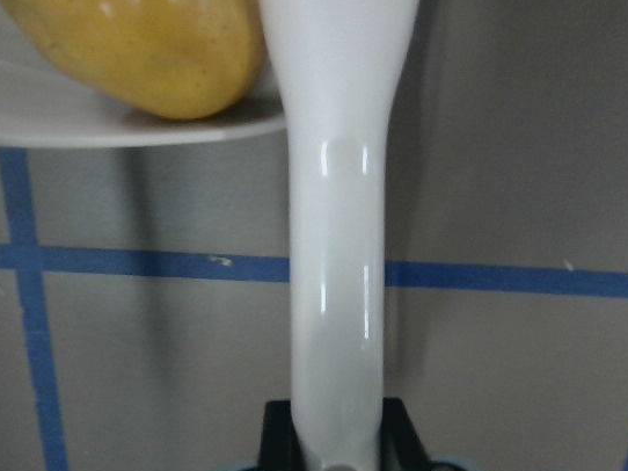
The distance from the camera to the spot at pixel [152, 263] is 189mm.
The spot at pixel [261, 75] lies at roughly 153mm from the camera.
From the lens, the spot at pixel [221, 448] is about 219mm away.
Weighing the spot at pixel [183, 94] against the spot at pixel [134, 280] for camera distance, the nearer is the spot at pixel [183, 94].
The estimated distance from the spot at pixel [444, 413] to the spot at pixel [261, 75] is 147mm.
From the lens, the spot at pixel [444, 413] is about 214mm away.
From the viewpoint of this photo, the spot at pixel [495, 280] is 194mm away.
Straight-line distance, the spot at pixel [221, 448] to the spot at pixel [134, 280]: 81mm.
